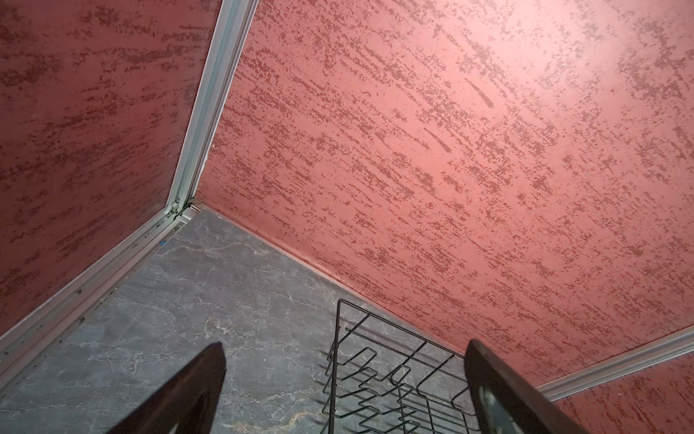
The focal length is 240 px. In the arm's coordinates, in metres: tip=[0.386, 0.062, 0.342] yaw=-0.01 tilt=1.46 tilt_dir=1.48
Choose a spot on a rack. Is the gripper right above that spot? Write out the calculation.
Rack: at (335, 357)
Spot straight below the gripper: below the image
Error right in the image ~ 0.133 m
Error up in the image ~ 0.128 m
Image right, in the arm's axes = (cos(yaw), sin(yaw)) = (cos(-0.01), sin(-0.01)) = (1.000, -0.010)
Image up, in the arm's axes = (-sin(yaw), cos(yaw)) = (0.010, 1.000)
Move = error right * image right + error up * image up = 0.133 * (1.000, -0.010) + 0.128 * (0.010, 1.000) = (0.134, 0.127) m
Target = tip + move = (0.386, 0.062) + (0.134, 0.127) = (0.520, 0.189) m
Length of the move = sqrt(0.134**2 + 0.127**2) = 0.185 m
Lined up (within 0.02 m)? 0.185 >= 0.02, so no
